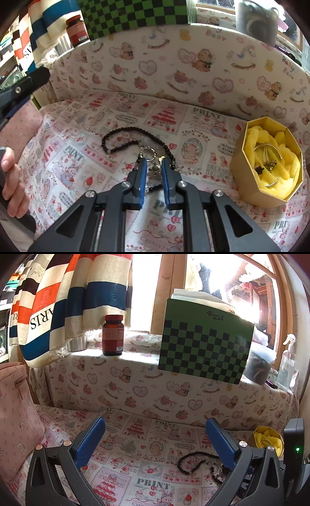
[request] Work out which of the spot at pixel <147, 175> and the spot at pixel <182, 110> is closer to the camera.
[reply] spot at pixel <147, 175>
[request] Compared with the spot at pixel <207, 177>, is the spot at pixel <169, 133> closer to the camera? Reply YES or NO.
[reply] NO
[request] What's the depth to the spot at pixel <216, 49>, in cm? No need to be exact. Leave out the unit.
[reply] 12
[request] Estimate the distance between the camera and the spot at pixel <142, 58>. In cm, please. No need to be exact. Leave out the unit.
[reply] 18
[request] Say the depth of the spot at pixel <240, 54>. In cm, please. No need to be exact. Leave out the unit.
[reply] 10
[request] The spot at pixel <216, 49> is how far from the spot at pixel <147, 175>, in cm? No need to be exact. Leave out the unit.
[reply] 19
